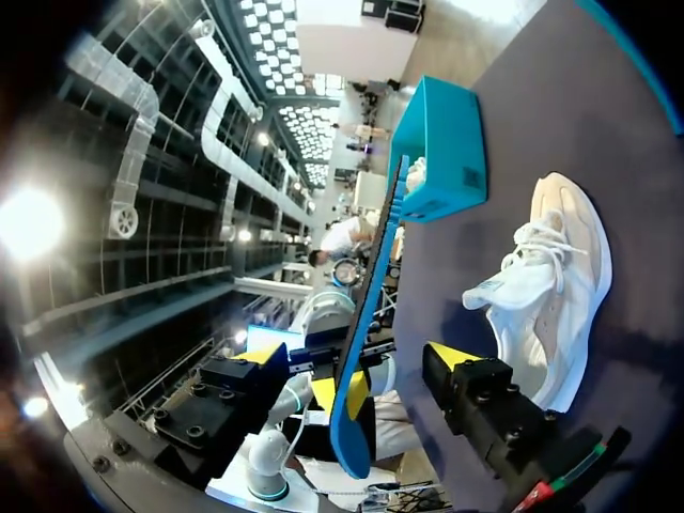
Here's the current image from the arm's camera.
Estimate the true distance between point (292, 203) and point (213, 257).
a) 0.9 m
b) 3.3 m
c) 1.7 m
b)
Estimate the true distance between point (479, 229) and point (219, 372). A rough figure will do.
0.5 m.
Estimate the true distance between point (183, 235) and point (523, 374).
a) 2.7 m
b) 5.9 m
b)
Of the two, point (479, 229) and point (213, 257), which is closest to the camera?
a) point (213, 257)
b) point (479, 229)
b)
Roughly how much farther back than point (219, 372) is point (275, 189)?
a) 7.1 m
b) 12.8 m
a)
